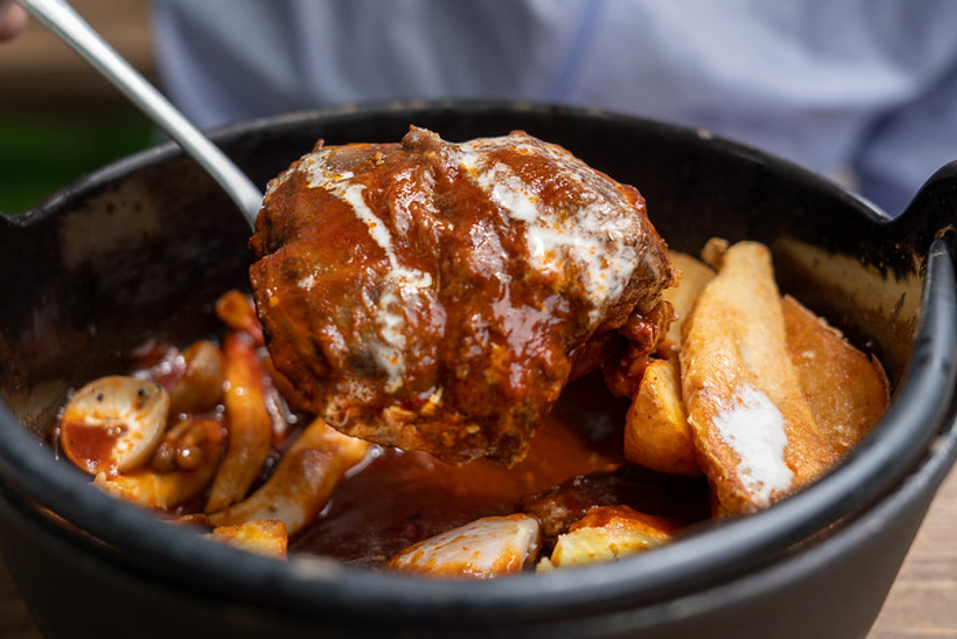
Grasp planning: width of the mushroom slice at pixel (242,424)? Tell me briefly. Answer: About 11 millimetres, judging by the image.
Give your best guess for how wide the sliced mushroom cap at pixel (114,424) is. Answer in a sentence. Answer: It measures about 24 millimetres.
Can I get the width of the fried potato wedge at pixel (748,389)? Tell me briefly. Answer: Something like 25 millimetres.
What's the distance to the fried potato wedge at pixel (748,389) from the camera position? Tell me briefly. Answer: Roughly 320 millimetres from the viewpoint.
